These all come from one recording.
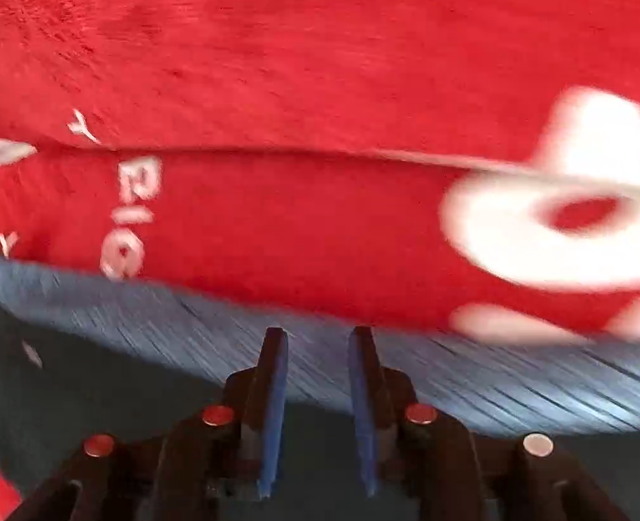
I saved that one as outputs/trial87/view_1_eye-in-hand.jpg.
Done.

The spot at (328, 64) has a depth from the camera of 11.8 cm.
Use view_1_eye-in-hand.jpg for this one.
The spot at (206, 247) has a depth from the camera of 21.7 cm.
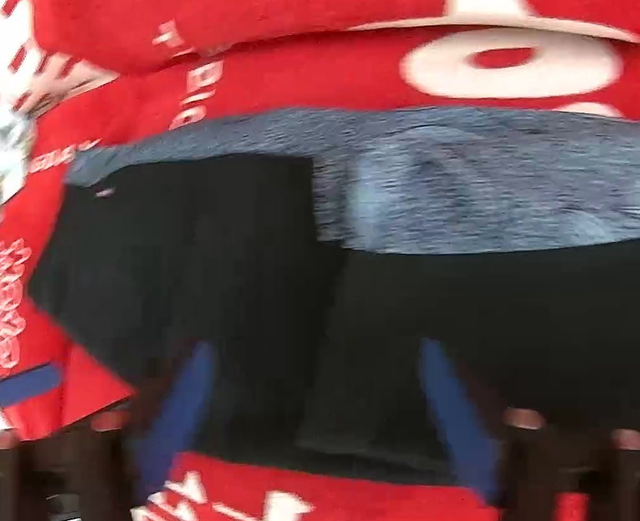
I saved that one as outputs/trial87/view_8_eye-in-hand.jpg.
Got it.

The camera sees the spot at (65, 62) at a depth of 36.2 cm.
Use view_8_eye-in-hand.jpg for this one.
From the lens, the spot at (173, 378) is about 9.4 cm away.
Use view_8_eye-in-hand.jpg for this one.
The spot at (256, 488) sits 21.1 cm from the camera.
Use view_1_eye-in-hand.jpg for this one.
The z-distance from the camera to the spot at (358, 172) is 19.5 cm.
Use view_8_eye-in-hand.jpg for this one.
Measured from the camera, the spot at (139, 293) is 25.5 cm away.
